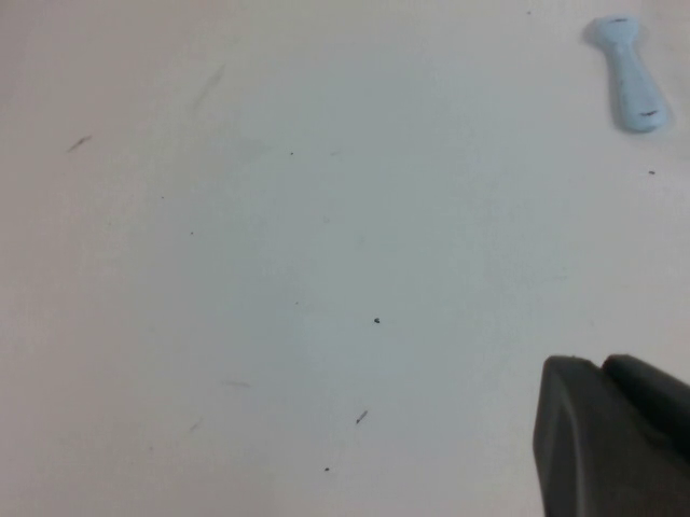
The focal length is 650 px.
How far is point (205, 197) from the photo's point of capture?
1.222 ft

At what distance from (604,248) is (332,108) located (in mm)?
202

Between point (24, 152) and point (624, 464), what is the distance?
1.525 feet

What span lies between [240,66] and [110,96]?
100 millimetres

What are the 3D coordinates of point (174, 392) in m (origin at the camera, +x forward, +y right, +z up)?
(0.273, -0.072, -0.053)

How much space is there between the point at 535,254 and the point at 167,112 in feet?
0.931

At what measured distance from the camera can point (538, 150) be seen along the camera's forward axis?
1.136ft

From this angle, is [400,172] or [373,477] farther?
[400,172]

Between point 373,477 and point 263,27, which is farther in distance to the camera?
point 263,27

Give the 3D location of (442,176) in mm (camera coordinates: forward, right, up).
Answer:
(345, 50, 47)

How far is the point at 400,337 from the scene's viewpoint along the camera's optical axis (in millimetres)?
271

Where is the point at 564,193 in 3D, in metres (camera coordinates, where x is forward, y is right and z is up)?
(0.317, 0.104, 0.035)

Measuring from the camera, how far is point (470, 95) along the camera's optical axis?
39.8 cm

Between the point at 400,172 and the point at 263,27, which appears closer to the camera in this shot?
the point at 400,172

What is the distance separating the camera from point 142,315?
311 millimetres

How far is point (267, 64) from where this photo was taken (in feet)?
1.576

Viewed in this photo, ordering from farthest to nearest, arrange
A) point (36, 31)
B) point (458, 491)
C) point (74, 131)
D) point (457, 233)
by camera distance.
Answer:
1. point (36, 31)
2. point (74, 131)
3. point (457, 233)
4. point (458, 491)

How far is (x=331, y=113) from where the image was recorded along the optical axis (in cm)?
41.4

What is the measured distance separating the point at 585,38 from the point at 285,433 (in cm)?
32.3

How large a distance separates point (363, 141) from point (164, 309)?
0.153 m

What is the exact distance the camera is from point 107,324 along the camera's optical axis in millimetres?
310

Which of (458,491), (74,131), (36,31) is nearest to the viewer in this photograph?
(458,491)

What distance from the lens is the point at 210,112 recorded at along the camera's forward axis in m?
0.444
